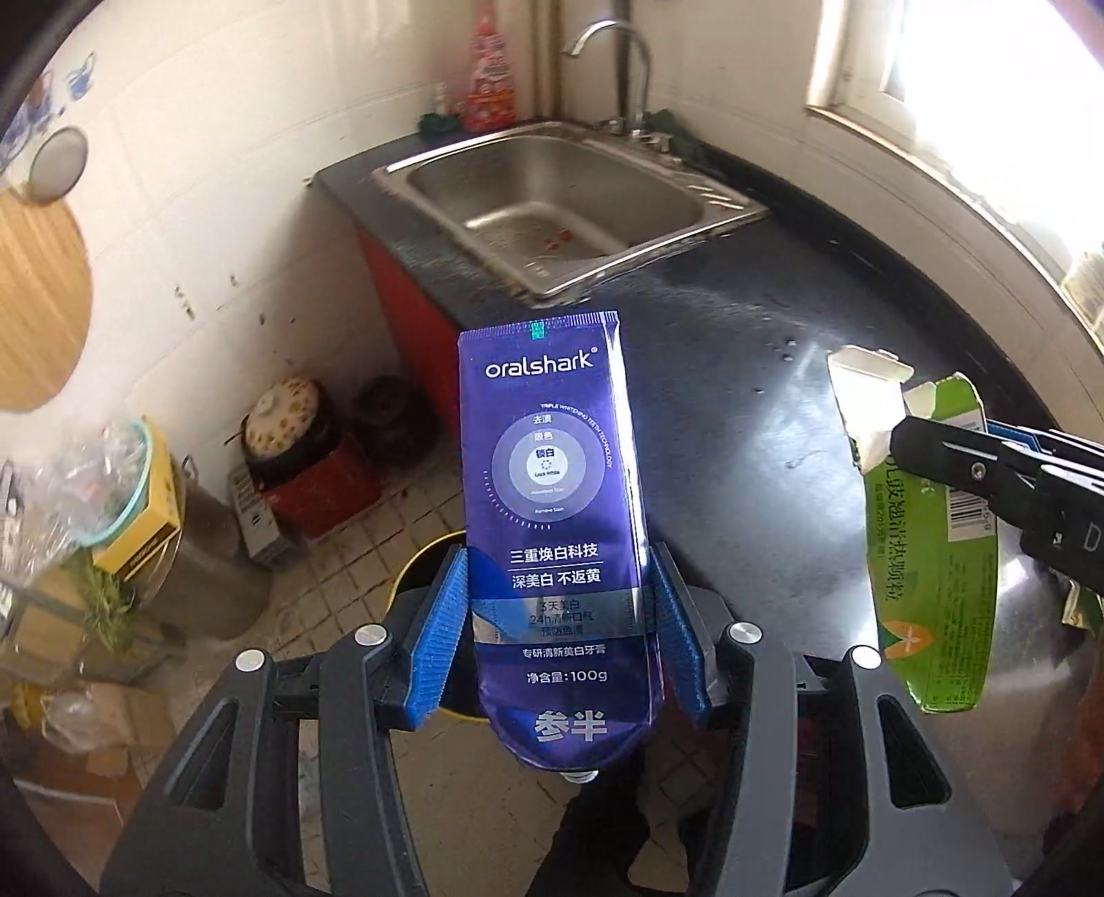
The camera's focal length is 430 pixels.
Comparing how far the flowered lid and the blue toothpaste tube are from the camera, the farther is the flowered lid.
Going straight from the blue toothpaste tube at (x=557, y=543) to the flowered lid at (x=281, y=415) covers 0.950 metres.
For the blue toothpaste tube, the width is 0.049 metres.
